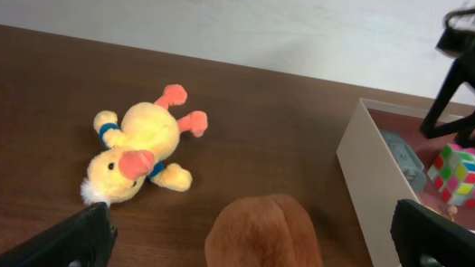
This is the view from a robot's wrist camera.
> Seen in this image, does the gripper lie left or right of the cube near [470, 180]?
left
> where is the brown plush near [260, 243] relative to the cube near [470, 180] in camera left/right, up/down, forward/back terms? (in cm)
left: 25.2 / down: 0.3 / back: 15.7
